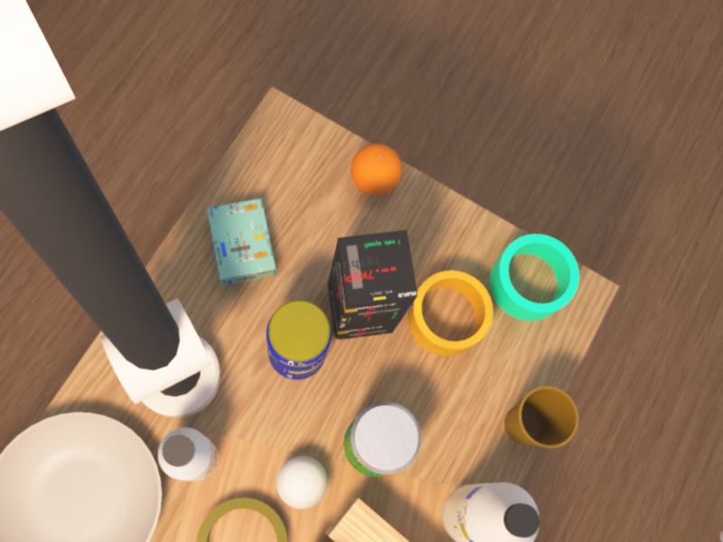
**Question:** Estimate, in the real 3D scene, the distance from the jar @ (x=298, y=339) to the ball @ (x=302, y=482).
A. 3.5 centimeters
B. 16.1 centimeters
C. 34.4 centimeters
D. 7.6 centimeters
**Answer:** B

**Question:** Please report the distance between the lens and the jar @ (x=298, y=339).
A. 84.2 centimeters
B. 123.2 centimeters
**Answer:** A

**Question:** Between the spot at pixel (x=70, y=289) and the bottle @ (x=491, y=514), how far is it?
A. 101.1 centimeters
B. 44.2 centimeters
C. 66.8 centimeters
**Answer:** B

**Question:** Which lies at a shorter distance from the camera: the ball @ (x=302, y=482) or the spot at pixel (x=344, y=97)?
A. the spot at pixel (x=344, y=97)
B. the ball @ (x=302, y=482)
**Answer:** B

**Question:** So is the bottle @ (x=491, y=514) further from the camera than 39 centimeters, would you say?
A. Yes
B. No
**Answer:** A

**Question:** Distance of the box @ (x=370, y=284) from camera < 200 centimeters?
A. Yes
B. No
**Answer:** A

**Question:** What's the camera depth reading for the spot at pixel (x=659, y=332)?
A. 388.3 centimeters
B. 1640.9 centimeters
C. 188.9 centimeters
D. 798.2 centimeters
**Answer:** C

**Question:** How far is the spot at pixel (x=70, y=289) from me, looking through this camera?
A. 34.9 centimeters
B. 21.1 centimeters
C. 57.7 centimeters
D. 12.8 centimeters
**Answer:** C

